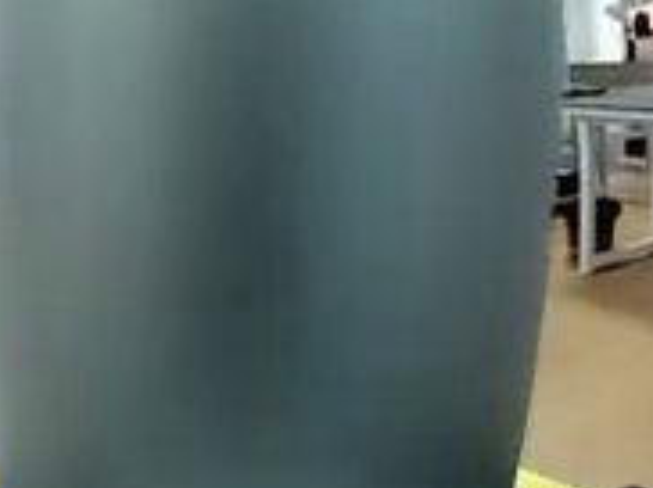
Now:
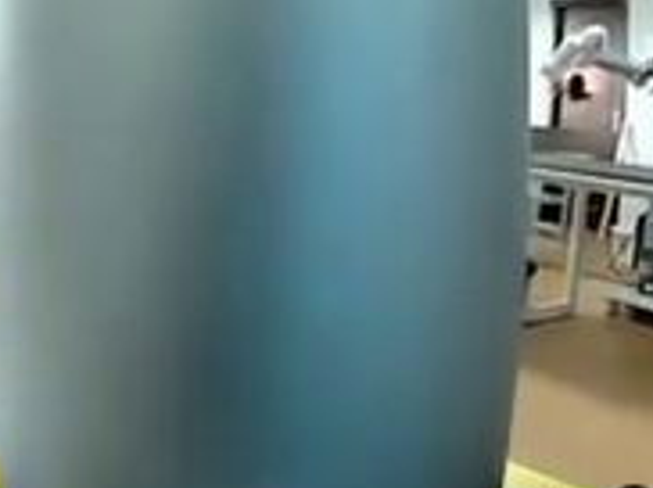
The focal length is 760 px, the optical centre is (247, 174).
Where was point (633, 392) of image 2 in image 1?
out of view
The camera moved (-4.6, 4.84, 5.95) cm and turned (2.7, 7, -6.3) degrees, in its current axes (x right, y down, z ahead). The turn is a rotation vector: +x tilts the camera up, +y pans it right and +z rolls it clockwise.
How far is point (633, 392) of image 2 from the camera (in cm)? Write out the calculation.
In image 1: out of view, so can't triangulate
Depth ≈ 236.3 cm
